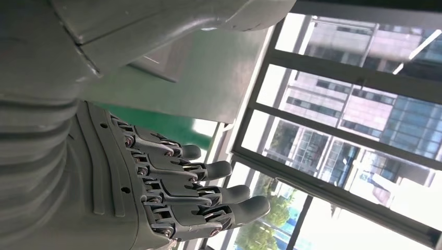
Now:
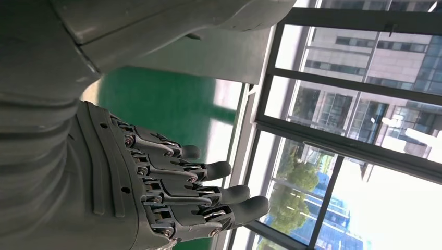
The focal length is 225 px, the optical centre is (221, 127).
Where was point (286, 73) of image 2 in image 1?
[266, 109]
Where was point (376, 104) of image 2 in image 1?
[348, 146]
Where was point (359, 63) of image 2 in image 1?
[336, 106]
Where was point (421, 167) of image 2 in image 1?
[384, 215]
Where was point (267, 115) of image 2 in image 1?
[244, 147]
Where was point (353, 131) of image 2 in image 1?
[326, 170]
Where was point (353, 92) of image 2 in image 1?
[328, 133]
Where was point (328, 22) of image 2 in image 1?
[309, 69]
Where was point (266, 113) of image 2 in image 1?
[243, 145]
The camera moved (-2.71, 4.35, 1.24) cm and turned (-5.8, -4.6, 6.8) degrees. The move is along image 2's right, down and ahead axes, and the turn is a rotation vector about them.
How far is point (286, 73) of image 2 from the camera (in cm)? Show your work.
Same point in image 1: (266, 109)
Lens distortion: small
Without the rotation = (266, 109) rotated by (5.8, 4.6, -6.8) degrees = (282, 79)
Disparity in y = 79 - 73 = 6 px, too small to triangulate
Depth ~ 253.2 cm
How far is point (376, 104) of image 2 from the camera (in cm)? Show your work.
Same point in image 1: (348, 146)
Lens distortion: small
Without the rotation = (348, 146) rotated by (5.8, 4.6, -6.8) degrees = (373, 107)
Disparity in x = 373 - 376 = -3 px, too small to triangulate
Depth ~ 218.1 cm
